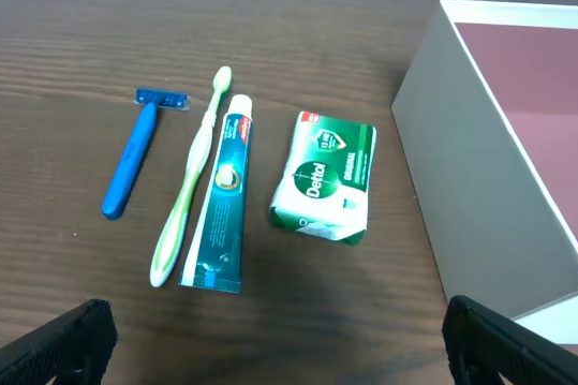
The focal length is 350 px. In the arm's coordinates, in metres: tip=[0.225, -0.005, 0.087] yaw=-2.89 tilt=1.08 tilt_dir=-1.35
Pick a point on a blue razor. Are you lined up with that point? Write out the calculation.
Blue razor: at (154, 99)
Where the gripper would land, going straight down: (254, 372)
Offset right in the picture: about -0.086 m
Offset up in the picture: about 0.190 m
Picture right, in the arm's axes = (cos(yaw), sin(yaw)) = (cos(-2.89), sin(-2.89)) = (-0.969, -0.249)
Picture up, in the arm's axes = (-sin(yaw), cos(yaw)) = (0.249, -0.969)
Move = offset right * picture right + offset up * picture up = -0.086 * (-0.969, -0.249) + 0.190 * (0.249, -0.969) = (0.131, -0.163) m
Target = tip + move = (0.225, -0.005) + (0.131, -0.163) = (0.356, -0.168) m
Distance to move = sqrt(0.131^2 + (-0.163)^2) = 0.209 m
Lined up (within 0.02 m)? 0.209 >= 0.02, so no
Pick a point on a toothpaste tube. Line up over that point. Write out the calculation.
Toothpaste tube: at (211, 263)
Where the gripper would land, going straight down: (254, 372)
Offset right in the picture: about -0.026 m
Offset up in the picture: about 0.054 m
Picture right, in the arm's axes = (cos(yaw), sin(yaw)) = (cos(-2.89), sin(-2.89)) = (-0.969, -0.249)
Picture up, in the arm's axes = (-sin(yaw), cos(yaw)) = (0.249, -0.969)
Move = offset right * picture right + offset up * picture up = -0.026 * (-0.969, -0.249) + 0.054 * (0.249, -0.969) = (0.039, -0.046) m
Target = tip + move = (0.225, -0.005) + (0.039, -0.046) = (0.264, -0.051) m
Distance to move = sqrt(0.039^2 + (-0.046)^2) = 0.060 m
Lined up already (within 0.02 m)? 0.060 >= 0.02, so no
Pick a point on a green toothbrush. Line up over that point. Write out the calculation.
Green toothbrush: at (168, 245)
Where the gripper would land, going straight down: (254, 372)
Offset right in the picture: about -0.052 m
Offset up in the picture: about 0.065 m
Picture right, in the arm's axes = (cos(yaw), sin(yaw)) = (cos(-2.89), sin(-2.89)) = (-0.969, -0.249)
Picture up, in the arm's axes = (-sin(yaw), cos(yaw)) = (0.249, -0.969)
Move = offset right * picture right + offset up * picture up = -0.052 * (-0.969, -0.249) + 0.065 * (0.249, -0.969) = (0.067, -0.050) m
Target = tip + move = (0.225, -0.005) + (0.067, -0.050) = (0.292, -0.055) m
Distance to move = sqrt(0.067^2 + (-0.050)^2) = 0.084 m
Lined up already (within 0.02 m)? 0.084 >= 0.02, so no
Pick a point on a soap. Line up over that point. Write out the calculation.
Soap: at (319, 204)
Where the gripper would land, going straight down: (254, 372)
Offset right in the picture: about 0.033 m
Offset up in the picture: about 0.085 m
Picture right, in the arm's axes = (cos(yaw), sin(yaw)) = (cos(-2.89), sin(-2.89)) = (-0.969, -0.249)
Picture up, in the arm's axes = (-sin(yaw), cos(yaw)) = (0.249, -0.969)
Move = offset right * picture right + offset up * picture up = 0.033 * (-0.969, -0.249) + 0.085 * (0.249, -0.969) = (-0.011, -0.091) m
Target = tip + move = (0.225, -0.005) + (-0.011, -0.091) = (0.214, -0.096) m
Distance to move = sqrt((-0.011)^2 + (-0.091)^2) = 0.092 m
Lined up already (within 0.02 m)? 0.092 >= 0.02, so no
